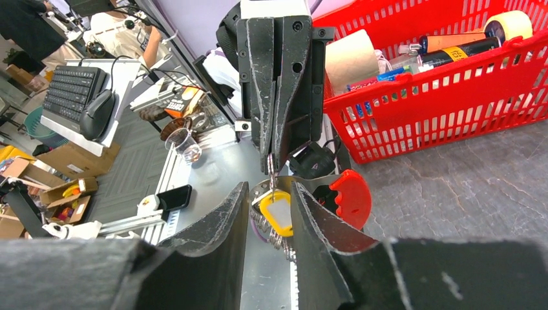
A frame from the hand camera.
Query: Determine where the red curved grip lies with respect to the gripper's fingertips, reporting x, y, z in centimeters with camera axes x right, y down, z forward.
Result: (5.2, 1.4, 3.3)
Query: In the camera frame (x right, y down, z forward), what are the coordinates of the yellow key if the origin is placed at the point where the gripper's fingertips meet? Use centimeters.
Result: (0.3, 1.2, 1.9)
